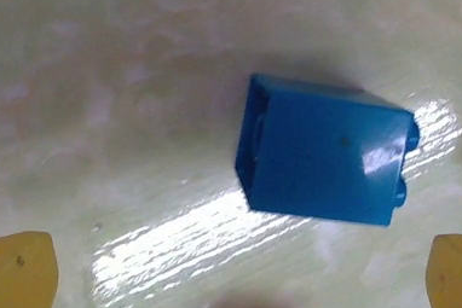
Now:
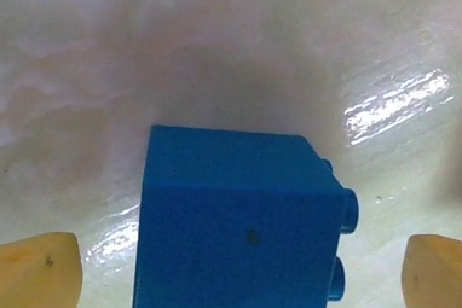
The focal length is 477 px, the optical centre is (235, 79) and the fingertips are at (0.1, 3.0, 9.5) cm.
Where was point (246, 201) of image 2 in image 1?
[341, 111]
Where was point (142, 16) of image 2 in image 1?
out of view
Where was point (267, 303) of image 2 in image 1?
[351, 195]
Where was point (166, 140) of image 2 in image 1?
[269, 79]
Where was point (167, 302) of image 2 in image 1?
[276, 187]
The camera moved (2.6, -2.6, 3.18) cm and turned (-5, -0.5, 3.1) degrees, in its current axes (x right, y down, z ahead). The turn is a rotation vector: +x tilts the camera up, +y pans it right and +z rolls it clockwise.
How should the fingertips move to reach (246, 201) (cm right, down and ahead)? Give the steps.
In image 1: (341, 111)
Lens distortion: small
Corrected for the turn = (341, 111) rotated by (5, 0.5, -3.1) degrees = (346, 63)
Parallax in y = 63 - 201 = -138 px
Pixels from centre = 63 - 79 = -16 px
Depth = (focal length * move down - pixels from centre * move ahead) / parallax = (477 * (-2.6) - (-16) * 3.18) / (-138) = (-1240.2 - (-50.88)) / (-138) = -1189.32 / (-138) = 8.6 cm
Right of the camera = (x - centre x) * depth / focal length = (246 - 235) * 8.6 / 477 = 0.2 cm
Down from the camera = (y - centre y) * depth / focal length = (201 - 79) * 8.6 / 477 = 2.2 cm
Offset = (right, down, depth) - fingertips = (0.2, 2.2, 8.6) - (0.1, 3.0, 9.5) = (0.1, -0.8, -0.9) cm
Would closing now pinch that exact spot? maybe
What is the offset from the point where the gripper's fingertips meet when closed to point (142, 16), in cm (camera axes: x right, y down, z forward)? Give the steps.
In image 1: out of view, so can't triangulate
Depth by eye ~ 10.9 cm
Right of the camera = (x - centre x) * depth / focal length = (142 - 235) * 10.9 / 477 = -2.1 cm
Down from the camera = (y - centre y) * depth / focal length = (16 - 79) * 10.9 / 477 = -1.4 cm
Offset = (right, down, depth) - fingertips = (-2.1, -1.4, 10.9) - (0.1, 3.0, 9.5) = (-2.2, -4.4, 1.4) cm
Would closing now pinch that exact spot? no
